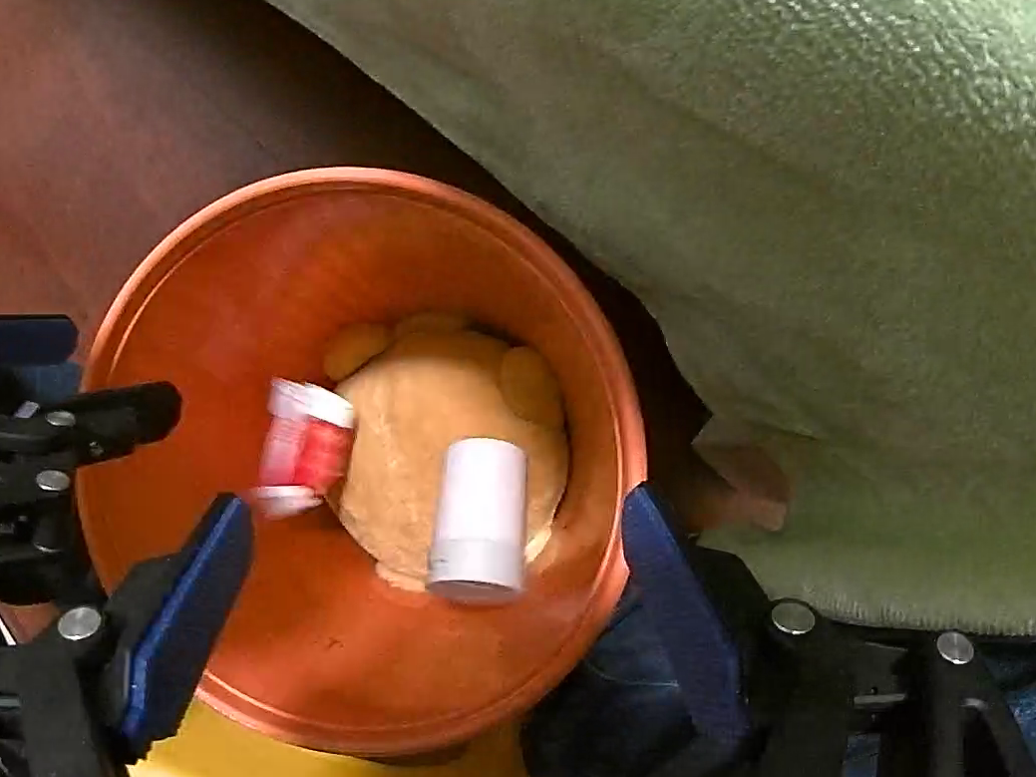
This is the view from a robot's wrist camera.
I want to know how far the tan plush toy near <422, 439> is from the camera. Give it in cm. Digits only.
36.5
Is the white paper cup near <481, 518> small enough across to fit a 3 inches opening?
yes
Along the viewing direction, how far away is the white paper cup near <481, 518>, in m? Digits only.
0.306
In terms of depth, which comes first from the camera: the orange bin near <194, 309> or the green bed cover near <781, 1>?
green bed cover
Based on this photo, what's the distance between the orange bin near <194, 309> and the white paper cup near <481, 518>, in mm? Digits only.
176
